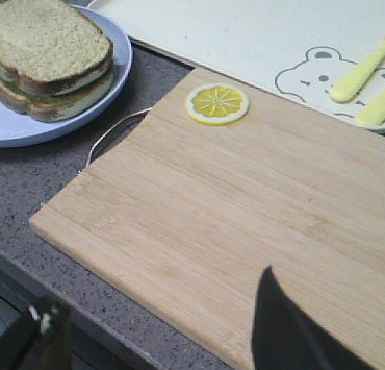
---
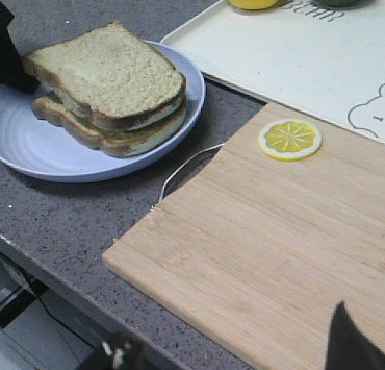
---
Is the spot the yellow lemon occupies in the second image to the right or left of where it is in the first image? Right
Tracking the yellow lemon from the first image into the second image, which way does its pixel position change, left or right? Right
